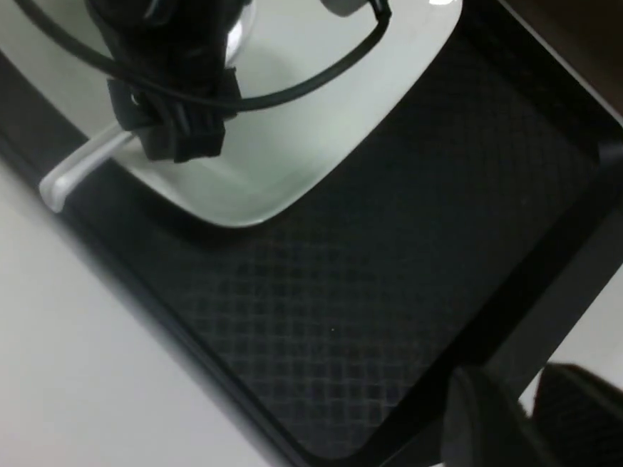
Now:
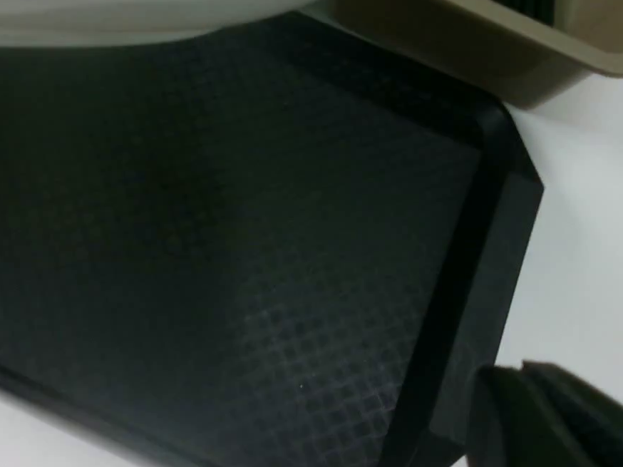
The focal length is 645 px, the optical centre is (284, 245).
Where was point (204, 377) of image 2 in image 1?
[245, 282]
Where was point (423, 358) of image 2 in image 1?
[457, 351]
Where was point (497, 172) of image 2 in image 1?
[598, 205]
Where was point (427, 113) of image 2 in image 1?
[553, 119]
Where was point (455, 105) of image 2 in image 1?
[583, 123]
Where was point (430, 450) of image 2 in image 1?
[435, 437]
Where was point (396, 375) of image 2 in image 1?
[426, 356]
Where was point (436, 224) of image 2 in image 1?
[519, 230]
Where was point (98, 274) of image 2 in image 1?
hidden
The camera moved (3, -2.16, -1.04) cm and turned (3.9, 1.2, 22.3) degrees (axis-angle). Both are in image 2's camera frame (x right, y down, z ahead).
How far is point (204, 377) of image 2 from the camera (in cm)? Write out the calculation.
Same point in image 1: (245, 282)
Lens distortion: small
Corrected for the turn = (245, 282) rotated by (-3.9, -1.2, -22.3) degrees = (257, 340)
Disparity in x = 257 - 204 = 53 px
Pixels from centre = 257 - 284 = -27 px
Depth = (focal length · move right - pixels from centre · move ahead) / disparity = (645 · 3 - (-27) · (-1.04)) / 53 = (1935 - 28.08) / 53 = 1906.92 / 53 = 36.0 cm
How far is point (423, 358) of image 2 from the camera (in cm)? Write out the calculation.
Same point in image 1: (457, 351)
Lens distortion: small
Corrected for the turn = (457, 351) rotated by (-3.9, -1.2, -22.3) degrees = (480, 323)
Disparity in x = 480 - 423 = 57 px
Pixels from centre = 480 - 284 = 196 px
Depth = (focal length · move right - pixels from centre · move ahead) / disparity = (645 · 3 - 196 · (-1.04)) / 57 = (1935 - (-203.84)) / 57 = 2138.84 / 57 = 37.5 cm
